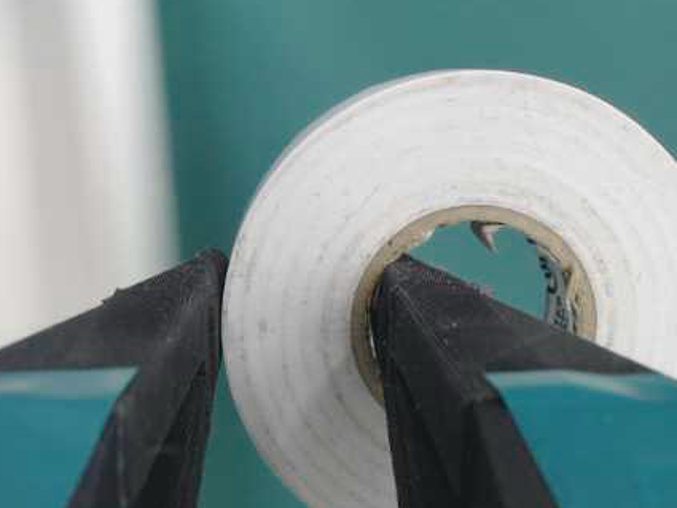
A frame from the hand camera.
Operator: What's the depth to point (215, 131)?
(A) 130.5 centimetres
(B) 74.5 centimetres
(C) 24.3 centimetres
(D) 42.6 centimetres
Robot: C
Operator: Estimate how far from the lens point (139, 432) is.
(A) 23.9 centimetres
(B) 9.5 centimetres
(C) 5.9 centimetres
(D) 15.0 centimetres
Robot: B
Operator: Find how much deeper point (410, 32) is than point (177, 355) in this image.
(A) 13.0 centimetres
(B) 4.6 centimetres
(C) 2.8 centimetres
(D) 7.8 centimetres
Robot: A
